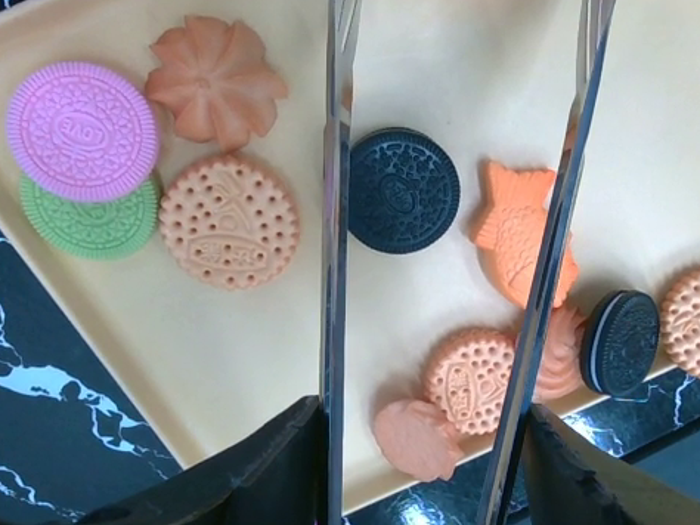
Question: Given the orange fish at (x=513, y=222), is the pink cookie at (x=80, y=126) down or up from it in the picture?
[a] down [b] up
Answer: [b] up

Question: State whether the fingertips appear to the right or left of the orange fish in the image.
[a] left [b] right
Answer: [a] left

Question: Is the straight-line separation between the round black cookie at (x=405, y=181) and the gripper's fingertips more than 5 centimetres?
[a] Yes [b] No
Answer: [a] Yes

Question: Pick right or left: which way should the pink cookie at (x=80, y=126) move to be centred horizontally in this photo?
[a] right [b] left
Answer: [a] right

